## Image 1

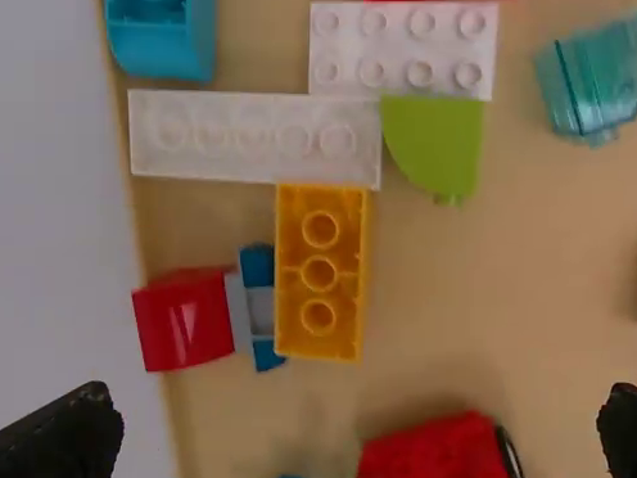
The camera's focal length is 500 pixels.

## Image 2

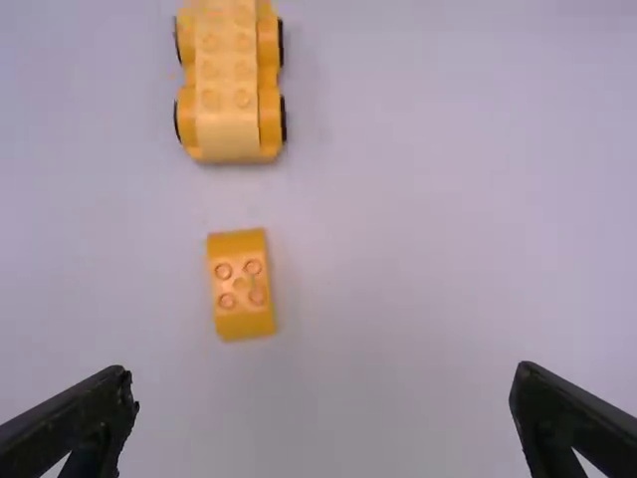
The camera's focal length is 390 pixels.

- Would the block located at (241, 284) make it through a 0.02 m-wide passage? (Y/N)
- N
